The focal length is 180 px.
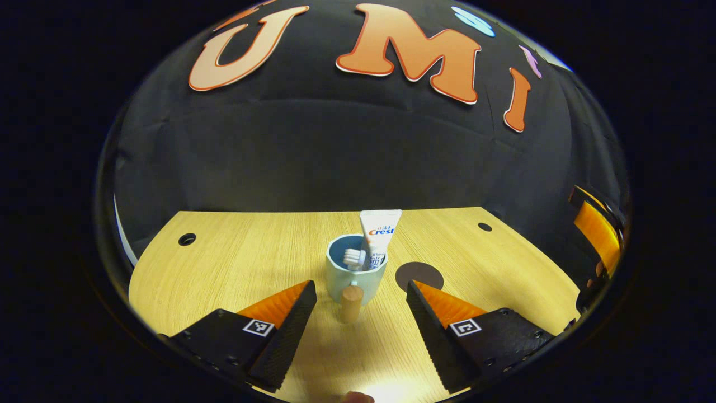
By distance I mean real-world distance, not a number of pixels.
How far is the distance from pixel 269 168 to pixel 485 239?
2.057 feet

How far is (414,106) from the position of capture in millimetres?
346

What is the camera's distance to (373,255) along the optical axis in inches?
7.15

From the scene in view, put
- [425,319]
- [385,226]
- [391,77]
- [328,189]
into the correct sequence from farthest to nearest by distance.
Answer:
1. [328,189]
2. [391,77]
3. [385,226]
4. [425,319]

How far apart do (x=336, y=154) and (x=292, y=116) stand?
0.143 metres

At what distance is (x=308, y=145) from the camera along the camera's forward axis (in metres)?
0.370

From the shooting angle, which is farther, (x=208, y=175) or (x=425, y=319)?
(x=208, y=175)

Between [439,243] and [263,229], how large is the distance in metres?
0.440

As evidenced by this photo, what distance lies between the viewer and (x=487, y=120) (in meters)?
0.370

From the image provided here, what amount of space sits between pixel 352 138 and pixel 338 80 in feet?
0.519

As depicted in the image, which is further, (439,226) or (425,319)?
(439,226)

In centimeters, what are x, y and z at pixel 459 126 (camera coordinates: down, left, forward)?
(-25.1, -29.0, 40.2)

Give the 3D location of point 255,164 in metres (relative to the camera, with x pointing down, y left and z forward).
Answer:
(-0.109, 0.245, 0.373)

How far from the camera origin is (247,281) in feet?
0.813

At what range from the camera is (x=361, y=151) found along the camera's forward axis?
0.403 meters

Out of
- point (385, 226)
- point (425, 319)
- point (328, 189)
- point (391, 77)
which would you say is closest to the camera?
point (425, 319)

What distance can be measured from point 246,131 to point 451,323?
0.473 m

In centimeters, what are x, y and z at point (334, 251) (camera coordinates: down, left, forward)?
(7.1, 3.1, 23.1)

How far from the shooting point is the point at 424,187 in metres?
0.504

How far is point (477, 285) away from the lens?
26.5 centimetres

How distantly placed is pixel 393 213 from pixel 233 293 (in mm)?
298

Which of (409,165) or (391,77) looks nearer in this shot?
(391,77)

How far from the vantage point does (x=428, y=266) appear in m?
0.324
